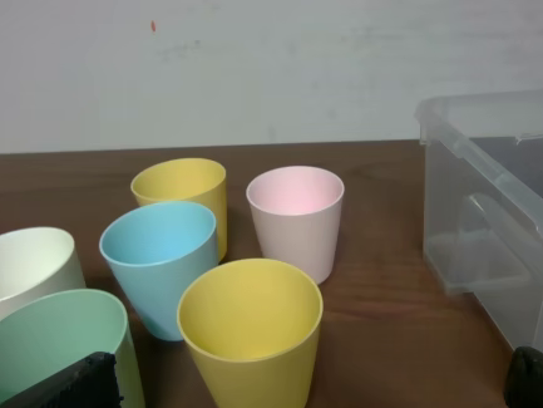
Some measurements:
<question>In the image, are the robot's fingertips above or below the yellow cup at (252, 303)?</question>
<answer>Below.</answer>
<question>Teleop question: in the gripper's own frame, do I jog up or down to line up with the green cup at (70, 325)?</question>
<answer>Down.</answer>
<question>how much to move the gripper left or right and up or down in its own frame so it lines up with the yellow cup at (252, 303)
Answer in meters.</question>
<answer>Left: 0.031 meters, down: 0.081 meters.</answer>
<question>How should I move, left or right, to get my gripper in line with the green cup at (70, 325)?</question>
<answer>Left.</answer>
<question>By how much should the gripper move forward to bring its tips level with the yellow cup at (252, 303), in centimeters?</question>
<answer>13.5 centimeters.</answer>
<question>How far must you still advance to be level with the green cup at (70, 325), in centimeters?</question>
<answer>11.3 centimeters.</answer>
